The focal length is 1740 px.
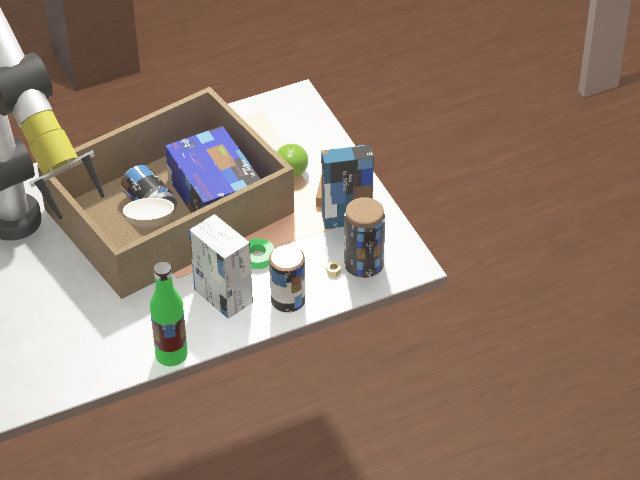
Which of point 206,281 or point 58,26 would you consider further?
point 58,26

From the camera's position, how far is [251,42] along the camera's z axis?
16.806 feet

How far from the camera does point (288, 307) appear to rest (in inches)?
128.36

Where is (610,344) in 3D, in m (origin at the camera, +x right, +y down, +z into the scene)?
(0.718, 0.258, 4.294)

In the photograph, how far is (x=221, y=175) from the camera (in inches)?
133.82

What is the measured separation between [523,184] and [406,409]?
2.772 feet

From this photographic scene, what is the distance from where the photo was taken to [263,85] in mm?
4987

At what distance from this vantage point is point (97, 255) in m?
3.309

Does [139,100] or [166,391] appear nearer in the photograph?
[166,391]

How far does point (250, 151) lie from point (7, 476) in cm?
107.9

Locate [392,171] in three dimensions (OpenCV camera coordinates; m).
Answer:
(0.197, -0.186, 4.733)

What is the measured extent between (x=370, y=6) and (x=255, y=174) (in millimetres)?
1945

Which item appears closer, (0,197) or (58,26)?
(0,197)

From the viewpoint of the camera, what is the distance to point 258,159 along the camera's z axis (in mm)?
3467

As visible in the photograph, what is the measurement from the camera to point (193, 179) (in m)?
3.392

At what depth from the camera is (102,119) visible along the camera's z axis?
4.890 metres

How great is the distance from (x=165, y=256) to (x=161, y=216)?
3.03 inches
